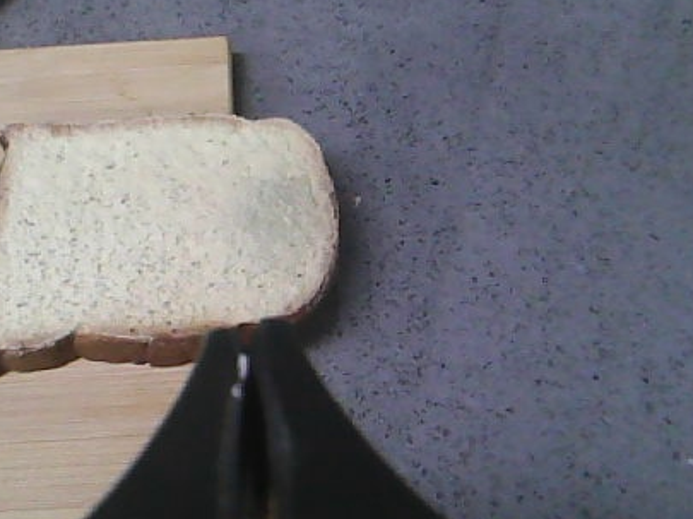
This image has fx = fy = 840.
The bread @ <149, 233> sits 21.4 centimetres from the gripper's fingertips.
